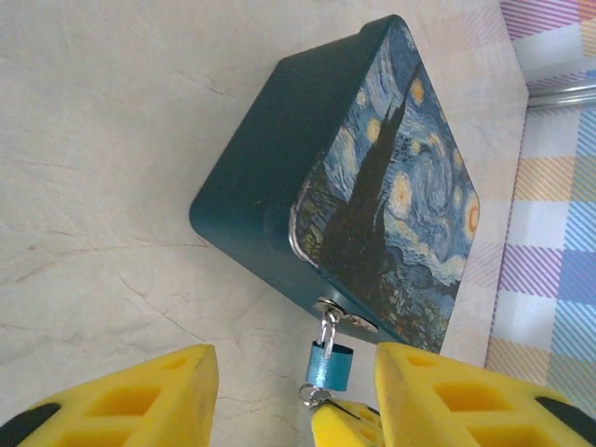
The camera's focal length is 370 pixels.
distance camera the point at (209,127)
Answer: Looking through the camera, the point at (209,127) is about 18.8 cm away.
distance camera the point at (527,370)
Answer: The point at (527,370) sits 61.0 cm from the camera.
What's the camera depth reading for the point at (100,68)?
Answer: The point at (100,68) sits 14.8 cm from the camera.
Which of these is closer to the viewer: the point at (480,139) or the point at (384,369)?
Answer: In the comparison between the point at (480,139) and the point at (384,369), the closer to the camera is the point at (384,369).
Estimate how far from the lens the point at (356,256) is.
Answer: The depth of the point at (356,256) is 16.0 cm.
